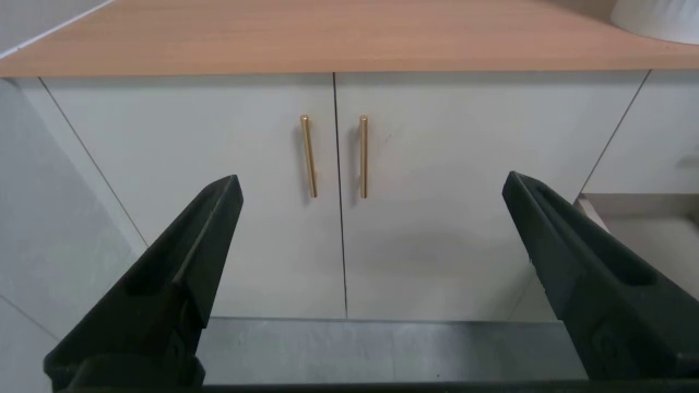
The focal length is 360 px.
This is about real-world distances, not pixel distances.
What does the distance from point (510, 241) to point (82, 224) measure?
2.473 feet

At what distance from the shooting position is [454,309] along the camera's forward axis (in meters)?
0.873

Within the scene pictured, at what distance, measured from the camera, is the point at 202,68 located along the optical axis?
1.393 ft

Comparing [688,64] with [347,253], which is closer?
[688,64]

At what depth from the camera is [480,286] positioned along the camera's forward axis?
799mm

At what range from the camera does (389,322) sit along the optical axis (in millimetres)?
1002

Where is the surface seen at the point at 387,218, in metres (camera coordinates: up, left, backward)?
(-0.031, -0.070, -0.641)

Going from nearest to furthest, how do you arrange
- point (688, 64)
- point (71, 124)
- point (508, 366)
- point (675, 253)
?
1. point (688, 64)
2. point (71, 124)
3. point (675, 253)
4. point (508, 366)

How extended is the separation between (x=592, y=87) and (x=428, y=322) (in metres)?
0.736

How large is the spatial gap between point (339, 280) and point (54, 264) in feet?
1.626

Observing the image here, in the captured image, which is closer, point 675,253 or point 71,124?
point 71,124

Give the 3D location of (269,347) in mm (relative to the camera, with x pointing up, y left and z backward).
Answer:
(-398, 214, -964)

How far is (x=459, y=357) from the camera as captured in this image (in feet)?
3.093

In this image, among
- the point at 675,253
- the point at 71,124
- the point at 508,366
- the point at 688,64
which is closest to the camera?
the point at 688,64

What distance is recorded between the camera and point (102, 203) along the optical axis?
59.9cm

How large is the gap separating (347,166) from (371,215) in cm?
12.1

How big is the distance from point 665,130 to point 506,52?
0.291 m

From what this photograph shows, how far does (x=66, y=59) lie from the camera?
43.8 centimetres

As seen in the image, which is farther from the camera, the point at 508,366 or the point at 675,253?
the point at 508,366

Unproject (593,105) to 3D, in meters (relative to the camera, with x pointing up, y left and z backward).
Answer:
(0.131, -0.334, -0.479)

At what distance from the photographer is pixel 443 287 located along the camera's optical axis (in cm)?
80.3

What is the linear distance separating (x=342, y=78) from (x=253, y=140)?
0.161 m

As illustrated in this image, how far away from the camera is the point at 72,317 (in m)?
0.555
